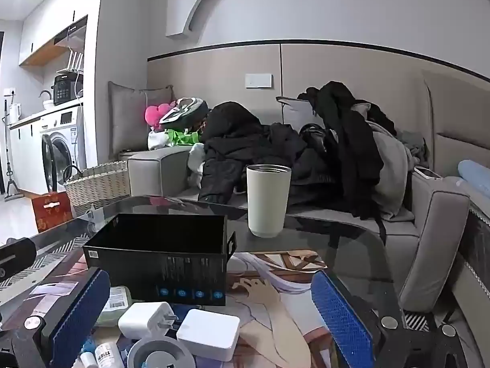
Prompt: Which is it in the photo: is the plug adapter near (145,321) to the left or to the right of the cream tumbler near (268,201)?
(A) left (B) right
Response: A

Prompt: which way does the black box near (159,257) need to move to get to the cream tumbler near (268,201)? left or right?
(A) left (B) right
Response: B

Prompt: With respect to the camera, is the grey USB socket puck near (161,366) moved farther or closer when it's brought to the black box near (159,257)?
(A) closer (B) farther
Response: B

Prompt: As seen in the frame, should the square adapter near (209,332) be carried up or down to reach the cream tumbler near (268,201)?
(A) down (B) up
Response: B

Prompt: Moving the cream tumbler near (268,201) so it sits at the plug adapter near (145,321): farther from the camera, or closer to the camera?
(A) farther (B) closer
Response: B

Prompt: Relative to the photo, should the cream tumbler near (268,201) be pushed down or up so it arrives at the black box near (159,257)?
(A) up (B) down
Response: B

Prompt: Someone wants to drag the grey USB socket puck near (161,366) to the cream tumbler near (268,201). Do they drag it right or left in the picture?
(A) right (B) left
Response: A

